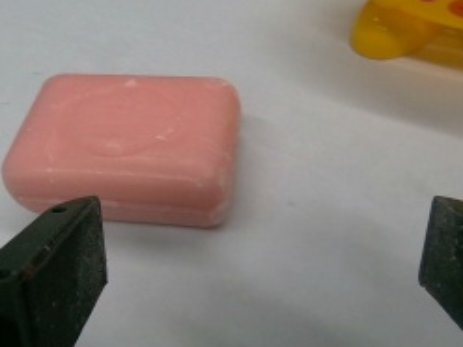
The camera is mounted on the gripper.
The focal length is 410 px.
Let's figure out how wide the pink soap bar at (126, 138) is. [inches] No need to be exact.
2 inches
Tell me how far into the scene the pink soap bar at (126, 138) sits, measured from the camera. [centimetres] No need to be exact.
13 centimetres
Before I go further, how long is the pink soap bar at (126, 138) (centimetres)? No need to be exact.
8 centimetres
